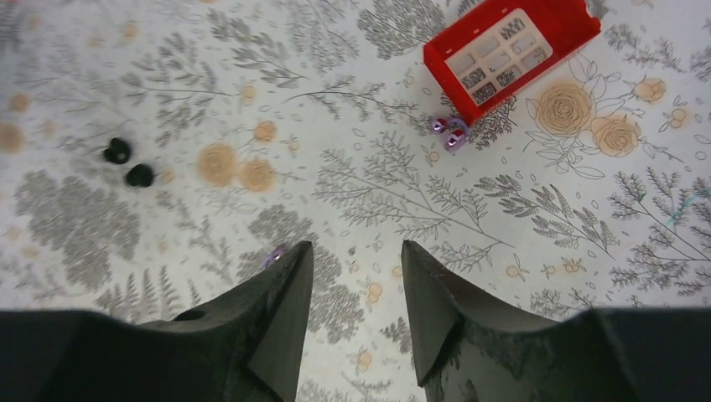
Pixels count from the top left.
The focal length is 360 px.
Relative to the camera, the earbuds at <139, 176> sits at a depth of 333 mm.
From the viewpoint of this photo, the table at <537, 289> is 275 mm away.
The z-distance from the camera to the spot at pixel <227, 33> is 320 mm.
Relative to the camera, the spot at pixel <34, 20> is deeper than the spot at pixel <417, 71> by 73 mm.
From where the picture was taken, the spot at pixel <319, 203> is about 308 mm away.
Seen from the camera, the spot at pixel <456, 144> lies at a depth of 272 mm.
